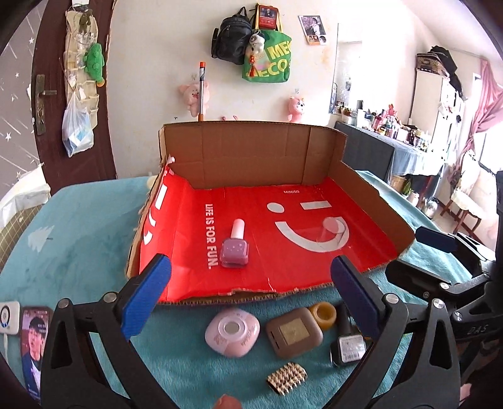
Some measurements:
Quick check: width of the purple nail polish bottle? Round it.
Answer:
Something like 3 cm.
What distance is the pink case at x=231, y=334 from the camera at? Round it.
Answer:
I'd estimate 14 cm.
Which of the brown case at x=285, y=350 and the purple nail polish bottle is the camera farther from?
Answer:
The purple nail polish bottle sits farther back.
